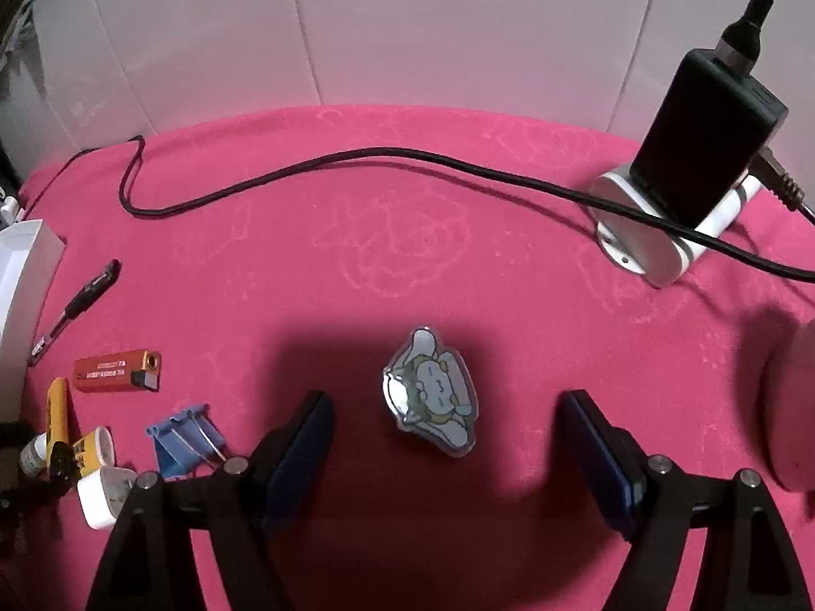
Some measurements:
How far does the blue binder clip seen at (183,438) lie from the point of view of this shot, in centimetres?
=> Approximately 9.0 cm.
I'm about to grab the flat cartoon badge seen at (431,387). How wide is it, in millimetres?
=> Probably around 35 mm.
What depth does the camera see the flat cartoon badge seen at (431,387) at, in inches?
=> It's about 4.2 in away.
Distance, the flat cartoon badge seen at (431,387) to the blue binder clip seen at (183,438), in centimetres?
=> About 9.4 cm apart.
